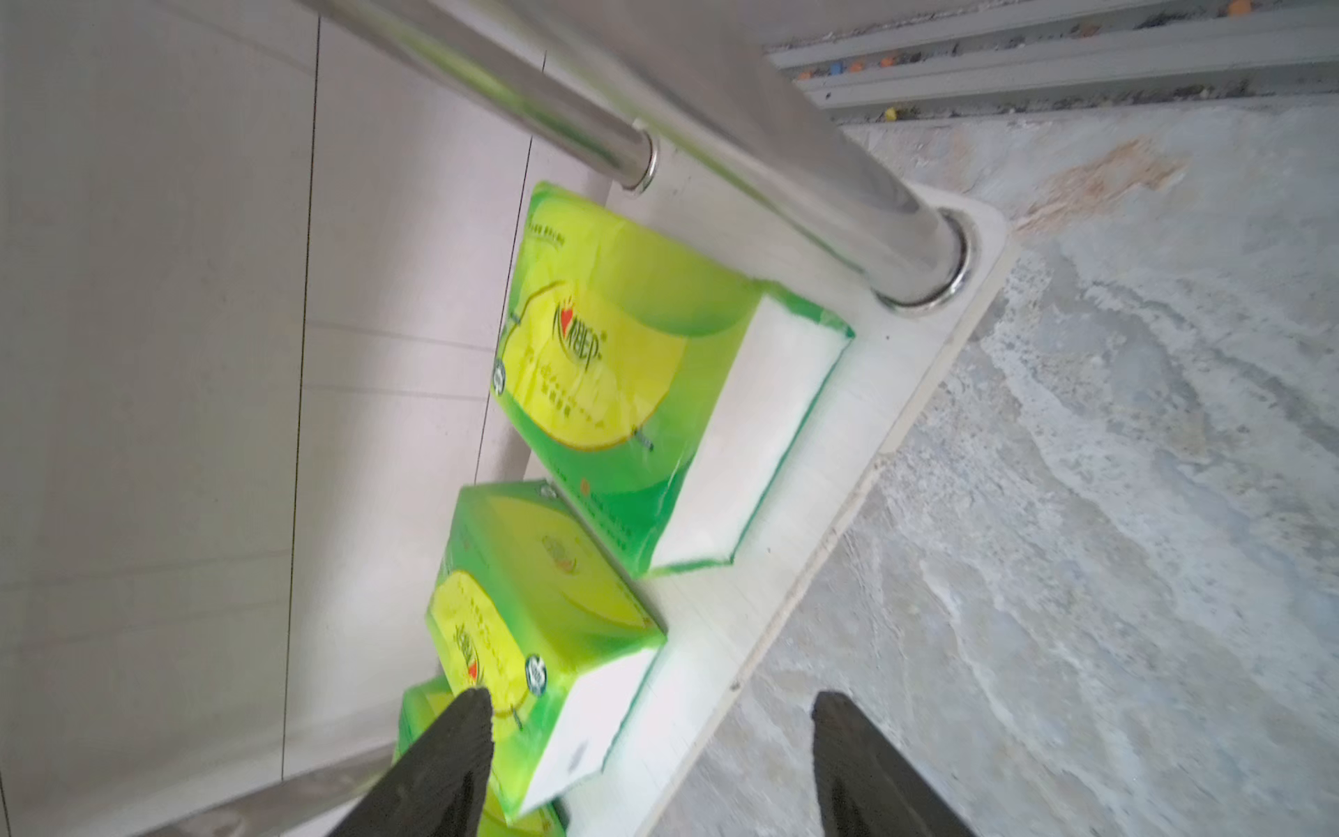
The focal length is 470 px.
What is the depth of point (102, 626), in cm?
27.8
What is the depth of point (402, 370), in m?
0.322
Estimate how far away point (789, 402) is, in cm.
16.3
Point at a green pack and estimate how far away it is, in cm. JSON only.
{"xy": [662, 367], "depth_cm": 14.9}
